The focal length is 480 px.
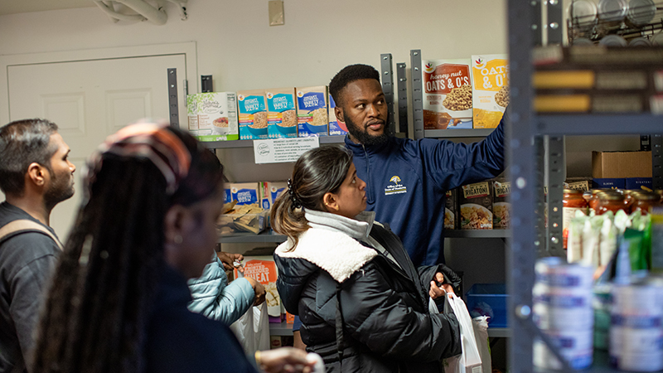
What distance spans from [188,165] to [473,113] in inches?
80.5

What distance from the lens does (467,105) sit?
258 centimetres

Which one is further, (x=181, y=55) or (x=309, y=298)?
(x=181, y=55)

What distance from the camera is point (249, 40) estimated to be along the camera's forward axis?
3307mm

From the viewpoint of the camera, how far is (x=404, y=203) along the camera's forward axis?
246cm

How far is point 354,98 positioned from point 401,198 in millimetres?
578

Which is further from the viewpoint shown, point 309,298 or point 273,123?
point 273,123

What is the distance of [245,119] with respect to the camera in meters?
2.80

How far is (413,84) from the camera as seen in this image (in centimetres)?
261

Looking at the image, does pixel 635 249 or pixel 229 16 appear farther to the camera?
pixel 229 16

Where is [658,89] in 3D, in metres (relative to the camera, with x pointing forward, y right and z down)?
(0.83, 0.56, -0.17)

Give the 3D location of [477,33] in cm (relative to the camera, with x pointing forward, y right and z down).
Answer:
(309, 93, -97)

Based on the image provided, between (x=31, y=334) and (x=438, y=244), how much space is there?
5.88 ft

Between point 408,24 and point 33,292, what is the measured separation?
2.61 meters

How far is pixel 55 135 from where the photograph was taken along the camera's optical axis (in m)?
1.66

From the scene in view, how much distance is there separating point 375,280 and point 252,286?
29.5 inches

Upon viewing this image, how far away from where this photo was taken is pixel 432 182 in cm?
248

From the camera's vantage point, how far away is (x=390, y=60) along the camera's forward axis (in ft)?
8.77

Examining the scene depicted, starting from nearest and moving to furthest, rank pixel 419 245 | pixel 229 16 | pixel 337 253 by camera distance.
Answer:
1. pixel 337 253
2. pixel 419 245
3. pixel 229 16

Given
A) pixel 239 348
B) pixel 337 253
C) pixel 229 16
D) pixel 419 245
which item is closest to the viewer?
pixel 239 348

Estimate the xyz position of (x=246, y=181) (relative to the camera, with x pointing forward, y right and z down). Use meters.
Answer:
(3.32, -0.58, -0.03)

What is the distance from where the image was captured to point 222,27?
10.9ft

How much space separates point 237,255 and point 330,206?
3.45 feet
